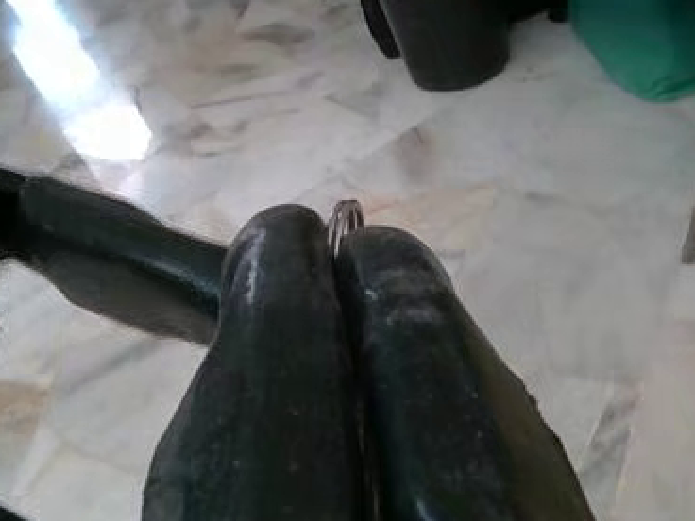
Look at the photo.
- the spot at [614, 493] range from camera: 36.3 inches.
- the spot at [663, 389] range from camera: 38.9 inches.
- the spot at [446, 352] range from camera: 2.7 inches.
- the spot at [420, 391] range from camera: 2.5 inches.
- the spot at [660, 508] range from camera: 35.2 inches.
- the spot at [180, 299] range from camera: 5.4 inches.
